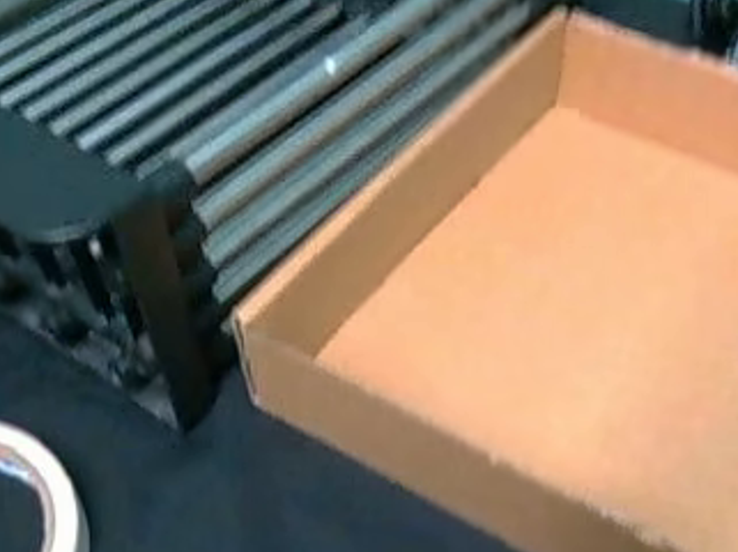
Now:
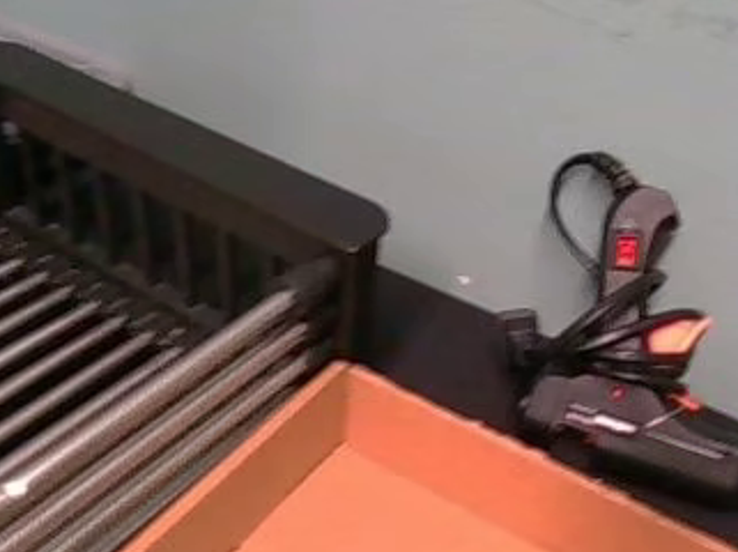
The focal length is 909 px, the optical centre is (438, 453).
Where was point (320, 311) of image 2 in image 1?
out of view
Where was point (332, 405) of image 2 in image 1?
[552, 56]
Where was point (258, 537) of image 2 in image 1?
[493, 176]
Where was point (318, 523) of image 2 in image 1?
[545, 165]
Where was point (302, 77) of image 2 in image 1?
out of view
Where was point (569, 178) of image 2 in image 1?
out of view
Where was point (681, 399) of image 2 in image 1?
out of view
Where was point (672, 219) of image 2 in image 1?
out of view
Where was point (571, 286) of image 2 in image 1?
out of view
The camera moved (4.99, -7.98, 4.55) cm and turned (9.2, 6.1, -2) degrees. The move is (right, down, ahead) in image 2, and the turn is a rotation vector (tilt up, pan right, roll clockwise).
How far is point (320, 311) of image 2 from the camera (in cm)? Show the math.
Match in image 1: out of view, so can't triangulate
Depth ≈ 31.4 cm
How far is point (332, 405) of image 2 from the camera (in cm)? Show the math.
Match in image 1: (552, 56)
Lens distortion: small
With the camera's turn undone = (552, 56) rotated by (-9.2, -6.1, 2) degrees = (461, 224)
Disparity in y = 224 − 405 = -181 px
Pixels from centre = 224 − 453 = -229 px
Depth = (focal length × move down − pixels from centre × move ahead) / disparity = (909 × (-7.98) − (-229) × 4.55) / (-181) = (-7253.82 − (-1041.95)) / (-181) = -6211.87 / (-181) = 34.3 cm
